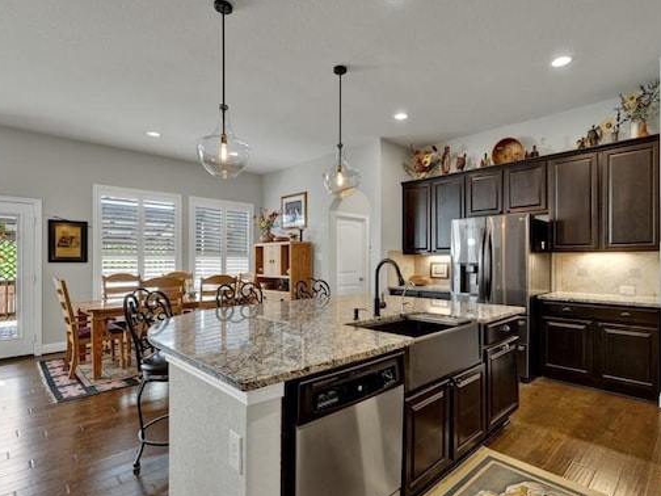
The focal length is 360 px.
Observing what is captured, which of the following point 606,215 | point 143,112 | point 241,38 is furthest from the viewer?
point 143,112

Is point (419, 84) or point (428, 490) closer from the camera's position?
point (428, 490)

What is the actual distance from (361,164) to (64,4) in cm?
367

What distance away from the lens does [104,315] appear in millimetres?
4139

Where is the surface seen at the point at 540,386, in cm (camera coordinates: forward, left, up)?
(354, -219, -143)

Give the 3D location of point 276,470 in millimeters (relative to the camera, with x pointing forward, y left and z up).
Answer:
(1296, 187, -790)

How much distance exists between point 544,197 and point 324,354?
11.8 feet

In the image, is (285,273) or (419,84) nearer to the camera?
(419,84)

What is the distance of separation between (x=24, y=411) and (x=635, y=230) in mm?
5762

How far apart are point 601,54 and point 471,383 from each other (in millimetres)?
2901

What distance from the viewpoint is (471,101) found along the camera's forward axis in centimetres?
388

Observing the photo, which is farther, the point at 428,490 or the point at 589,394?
the point at 589,394

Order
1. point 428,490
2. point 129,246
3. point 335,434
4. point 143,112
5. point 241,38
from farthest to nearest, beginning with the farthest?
point 129,246 → point 143,112 → point 241,38 → point 428,490 → point 335,434

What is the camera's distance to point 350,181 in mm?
3310

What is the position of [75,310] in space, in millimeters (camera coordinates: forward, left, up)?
(4532, 2946, -735)

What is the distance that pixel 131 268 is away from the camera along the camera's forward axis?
6.01 meters

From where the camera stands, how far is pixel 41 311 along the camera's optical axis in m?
5.36

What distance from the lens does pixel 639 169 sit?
3235 millimetres

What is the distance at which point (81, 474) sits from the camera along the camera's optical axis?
234cm

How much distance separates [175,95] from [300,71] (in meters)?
1.44

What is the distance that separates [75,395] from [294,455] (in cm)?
331

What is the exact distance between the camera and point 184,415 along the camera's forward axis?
65.6 inches

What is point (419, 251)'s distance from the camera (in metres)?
5.25
